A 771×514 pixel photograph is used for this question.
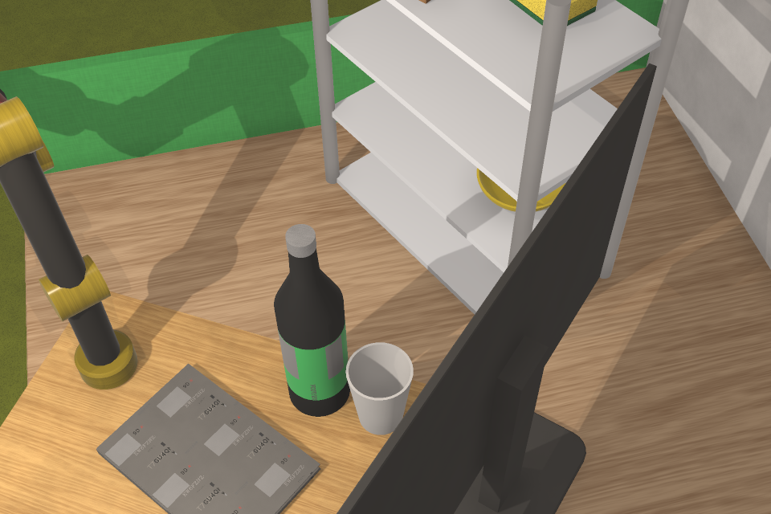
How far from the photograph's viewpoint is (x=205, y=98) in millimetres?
1398

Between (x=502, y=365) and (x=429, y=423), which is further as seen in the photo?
(x=502, y=365)

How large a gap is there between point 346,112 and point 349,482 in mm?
491

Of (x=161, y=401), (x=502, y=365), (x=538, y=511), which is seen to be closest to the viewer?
(x=502, y=365)

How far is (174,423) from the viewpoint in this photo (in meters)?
1.163

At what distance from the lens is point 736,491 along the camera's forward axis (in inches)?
43.98

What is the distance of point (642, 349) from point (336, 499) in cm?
43.3

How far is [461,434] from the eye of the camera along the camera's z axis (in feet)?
2.836

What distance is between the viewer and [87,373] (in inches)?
46.59

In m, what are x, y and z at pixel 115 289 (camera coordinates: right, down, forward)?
(-0.363, 0.044, 1.304)

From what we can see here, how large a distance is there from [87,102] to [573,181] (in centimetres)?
78.9

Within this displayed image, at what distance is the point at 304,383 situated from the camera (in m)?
1.123

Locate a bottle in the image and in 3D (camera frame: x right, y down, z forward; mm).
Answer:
(312, 329), at (-78, 77, 1034)

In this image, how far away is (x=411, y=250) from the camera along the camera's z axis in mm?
1329

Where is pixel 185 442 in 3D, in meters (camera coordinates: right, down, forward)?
(-0.236, 0.219, 1.147)

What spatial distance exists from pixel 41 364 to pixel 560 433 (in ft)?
2.141

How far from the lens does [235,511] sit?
1.094 metres

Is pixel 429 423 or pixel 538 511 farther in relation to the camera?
pixel 538 511
